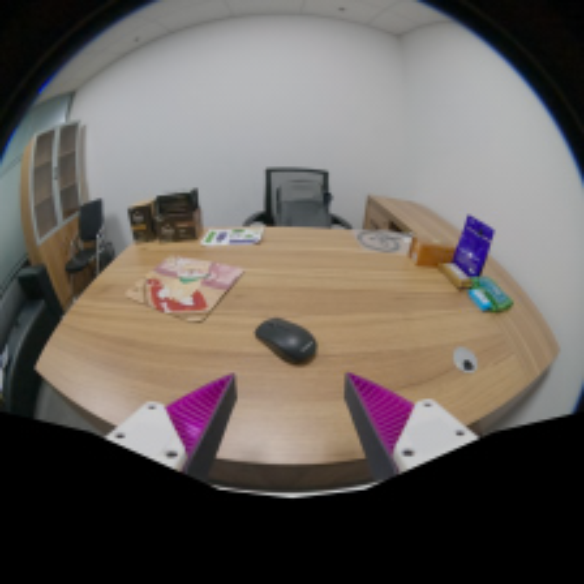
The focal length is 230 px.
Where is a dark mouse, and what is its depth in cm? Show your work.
Location: (293, 342)
Edges: (276, 354), (297, 324)
Apparent span = √((297 − 276)² + (354 − 324)²) = 37 px
Physical span ≈ 5.9 cm
Depth = focal length × physical span / apparent span = 230 × 5.9 / 37 = 36.7 cm
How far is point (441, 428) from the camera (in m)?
0.069
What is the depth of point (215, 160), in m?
1.589
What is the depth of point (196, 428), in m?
0.088
